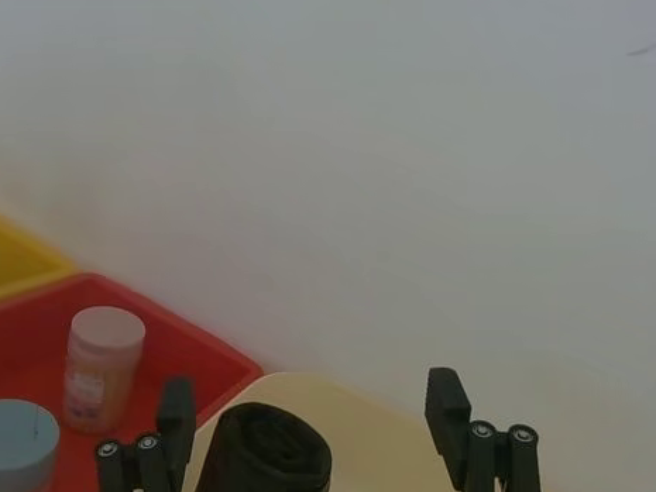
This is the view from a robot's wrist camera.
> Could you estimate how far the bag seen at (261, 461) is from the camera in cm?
19.8 cm.
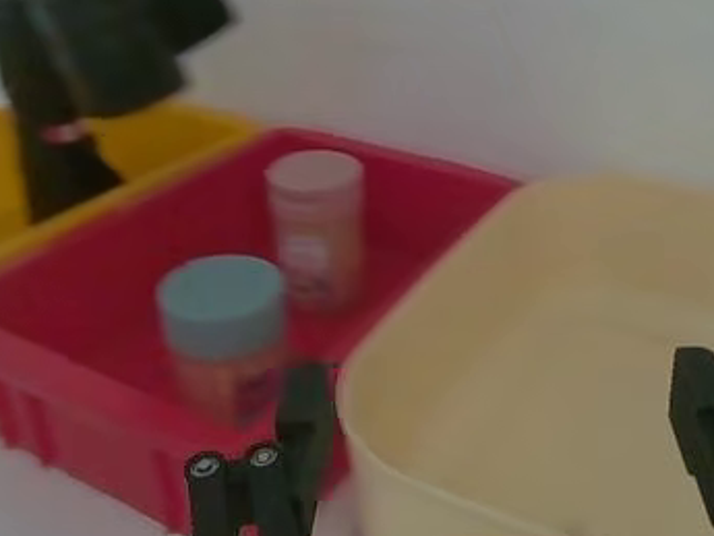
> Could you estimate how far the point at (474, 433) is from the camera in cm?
38.5 cm.
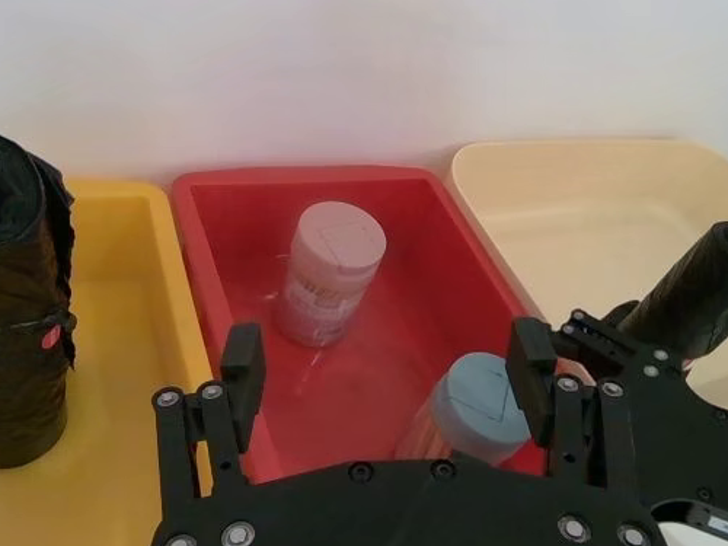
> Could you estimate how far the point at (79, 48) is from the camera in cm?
26.3 cm.
